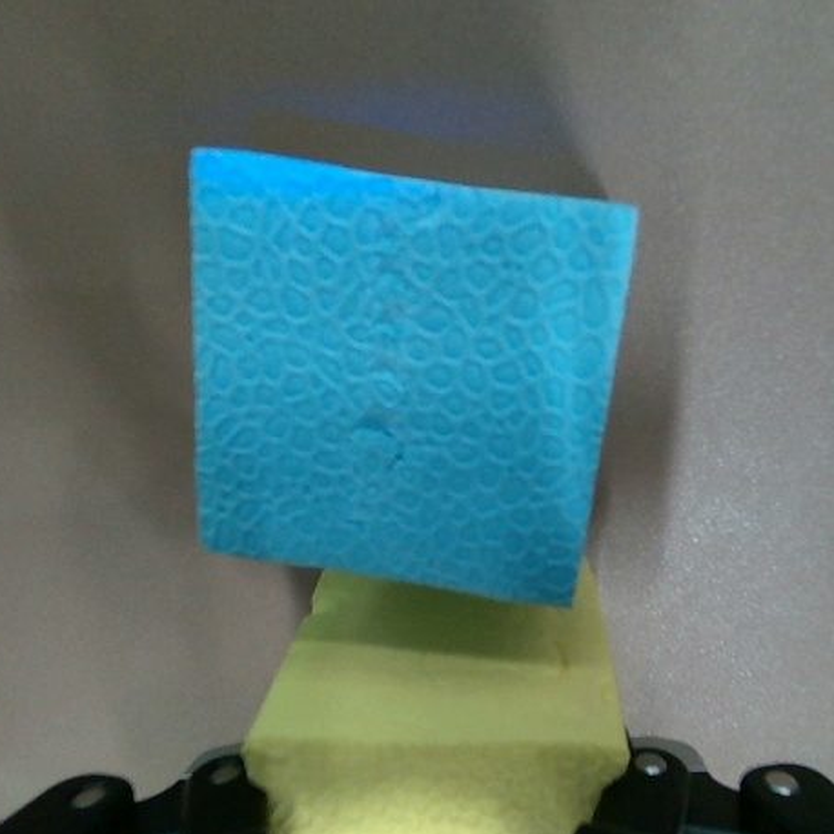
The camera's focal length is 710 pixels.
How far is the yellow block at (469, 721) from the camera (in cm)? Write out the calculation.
Actual span ≈ 5.9 cm
Endpoints: (251, 728), (622, 717)
Span in the image = √((622 − 251)² + (728 − 717)²) = 371 px
Depth = focal length × actual span / span in the image = 710 × 5.9 / 371 = 11.3 cm
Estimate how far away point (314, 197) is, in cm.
9.2
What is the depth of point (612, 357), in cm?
9.5
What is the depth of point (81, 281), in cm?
16.1
